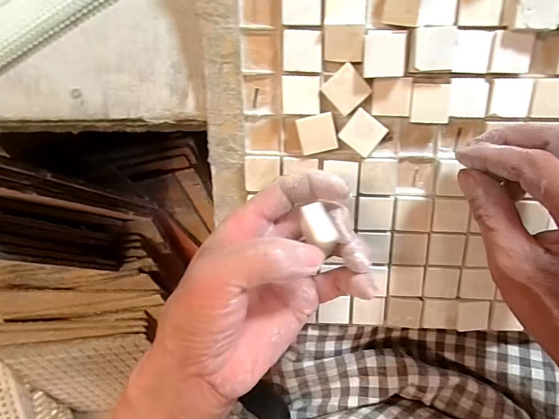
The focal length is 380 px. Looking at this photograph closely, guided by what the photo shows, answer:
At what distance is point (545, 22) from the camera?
0.216m

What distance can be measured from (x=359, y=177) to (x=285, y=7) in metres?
0.122

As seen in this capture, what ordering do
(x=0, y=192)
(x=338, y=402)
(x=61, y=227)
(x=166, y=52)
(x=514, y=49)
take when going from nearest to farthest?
(x=514, y=49) → (x=166, y=52) → (x=338, y=402) → (x=0, y=192) → (x=61, y=227)

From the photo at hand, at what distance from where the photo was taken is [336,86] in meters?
0.250

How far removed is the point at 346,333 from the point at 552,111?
0.231 meters

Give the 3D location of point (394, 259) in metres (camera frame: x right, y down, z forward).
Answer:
(0.090, 0.039, 0.290)

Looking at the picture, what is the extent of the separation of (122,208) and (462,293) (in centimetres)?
52.0

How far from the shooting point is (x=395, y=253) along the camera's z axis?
0.288 meters

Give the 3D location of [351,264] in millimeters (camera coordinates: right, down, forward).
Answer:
(41, 31, 212)

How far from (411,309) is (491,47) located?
0.652 ft

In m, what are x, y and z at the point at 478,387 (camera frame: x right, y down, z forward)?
(0.165, 0.148, 0.302)

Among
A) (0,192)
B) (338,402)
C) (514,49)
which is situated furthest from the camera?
(0,192)

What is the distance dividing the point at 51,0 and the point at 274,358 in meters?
0.288

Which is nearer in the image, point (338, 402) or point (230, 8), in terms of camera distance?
point (230, 8)

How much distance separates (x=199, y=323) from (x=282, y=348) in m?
0.059

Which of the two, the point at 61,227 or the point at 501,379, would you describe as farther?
the point at 61,227

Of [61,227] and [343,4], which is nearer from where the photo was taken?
[343,4]

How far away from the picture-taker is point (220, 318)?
19.1cm

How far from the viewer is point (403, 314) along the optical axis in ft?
0.991

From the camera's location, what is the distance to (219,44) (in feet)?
0.856

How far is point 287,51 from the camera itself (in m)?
0.250

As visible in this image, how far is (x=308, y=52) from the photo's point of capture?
9.74 inches

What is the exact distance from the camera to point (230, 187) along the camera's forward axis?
0.956 feet
